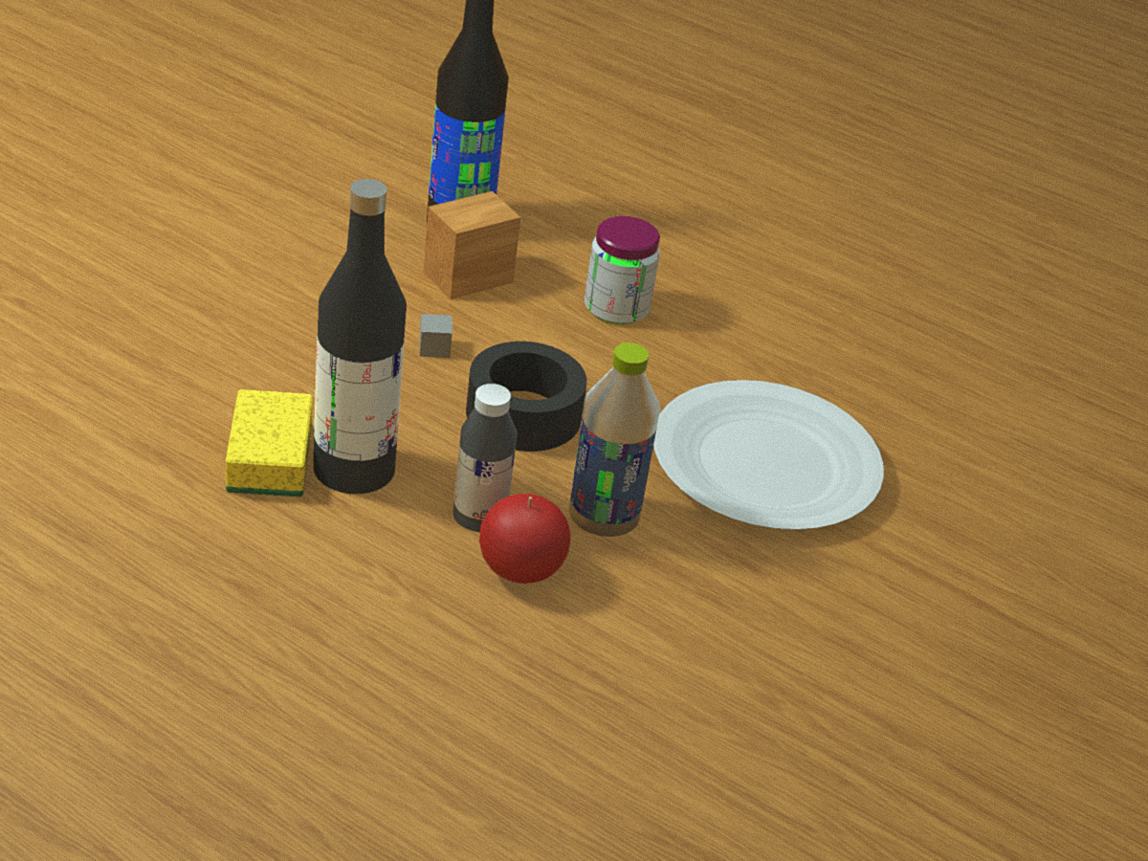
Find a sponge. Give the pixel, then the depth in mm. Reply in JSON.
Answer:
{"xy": [269, 443], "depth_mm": 1594}

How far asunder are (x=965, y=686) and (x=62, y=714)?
74.6 centimetres

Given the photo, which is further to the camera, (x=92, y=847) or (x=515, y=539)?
(x=515, y=539)

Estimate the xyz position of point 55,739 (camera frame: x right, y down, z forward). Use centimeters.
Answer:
(-39.7, 23.7, 134.9)

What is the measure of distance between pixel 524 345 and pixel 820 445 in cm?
30.8

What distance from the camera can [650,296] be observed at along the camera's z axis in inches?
73.47

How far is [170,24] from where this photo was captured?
7.507 ft

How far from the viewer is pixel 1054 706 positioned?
1.50 meters

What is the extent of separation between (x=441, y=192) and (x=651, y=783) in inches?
31.33

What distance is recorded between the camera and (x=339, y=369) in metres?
1.53

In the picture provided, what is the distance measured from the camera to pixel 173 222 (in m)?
1.93

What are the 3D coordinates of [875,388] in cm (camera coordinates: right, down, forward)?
(31.4, -4.3, 183.6)

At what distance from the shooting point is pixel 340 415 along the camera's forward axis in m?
1.56

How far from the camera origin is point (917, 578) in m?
1.61

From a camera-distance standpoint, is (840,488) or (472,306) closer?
(840,488)

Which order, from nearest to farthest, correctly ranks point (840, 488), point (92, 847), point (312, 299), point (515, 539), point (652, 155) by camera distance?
point (92, 847)
point (515, 539)
point (840, 488)
point (312, 299)
point (652, 155)

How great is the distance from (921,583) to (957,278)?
53.7cm

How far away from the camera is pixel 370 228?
1.46 metres
